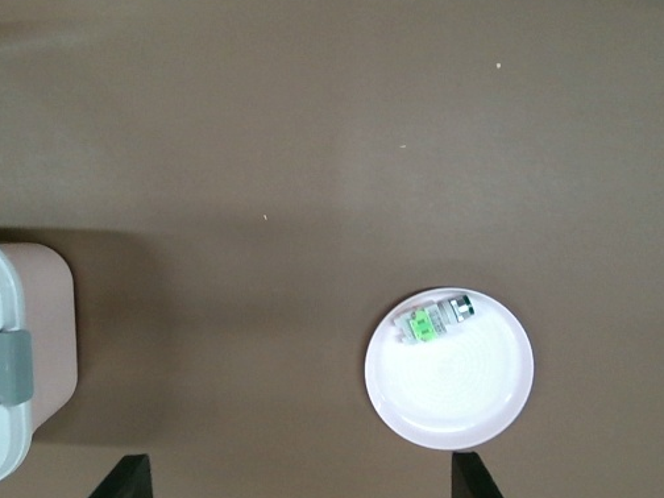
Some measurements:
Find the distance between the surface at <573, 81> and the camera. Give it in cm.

54.0 cm

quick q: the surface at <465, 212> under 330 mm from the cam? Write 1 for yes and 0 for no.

0

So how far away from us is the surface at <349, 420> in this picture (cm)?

58.4 cm

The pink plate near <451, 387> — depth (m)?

0.571 m

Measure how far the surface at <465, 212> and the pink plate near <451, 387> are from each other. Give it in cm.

19.8 cm

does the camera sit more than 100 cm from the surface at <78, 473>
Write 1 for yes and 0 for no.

0

